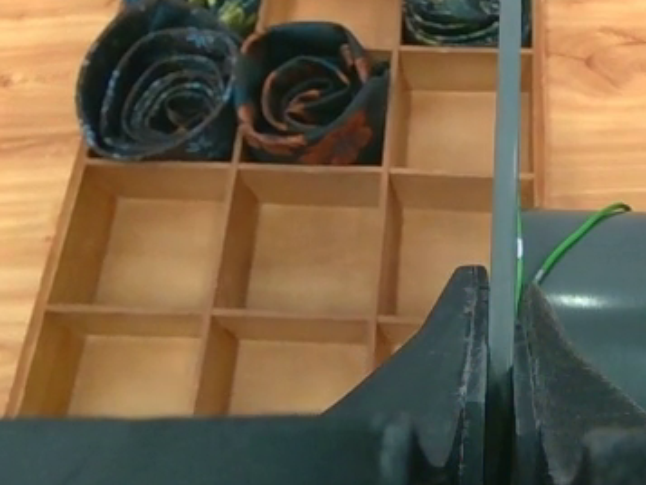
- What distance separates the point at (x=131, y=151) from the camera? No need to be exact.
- 463 millimetres
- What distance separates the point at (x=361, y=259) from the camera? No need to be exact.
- 466 millimetres
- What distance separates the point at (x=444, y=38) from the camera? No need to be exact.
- 465 millimetres
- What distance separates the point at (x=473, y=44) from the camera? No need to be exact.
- 462 millimetres
